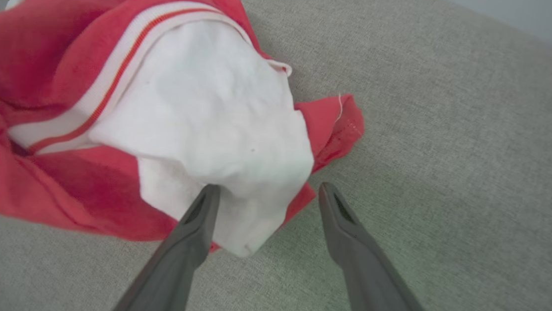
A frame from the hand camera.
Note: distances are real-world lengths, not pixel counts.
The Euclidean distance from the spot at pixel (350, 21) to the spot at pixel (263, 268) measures 207 mm.
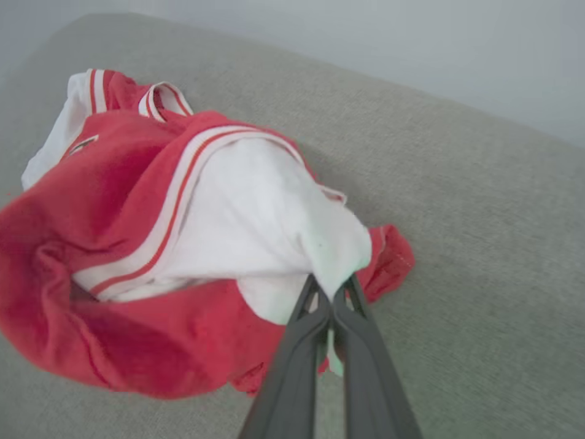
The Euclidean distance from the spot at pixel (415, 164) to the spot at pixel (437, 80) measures 155 mm.
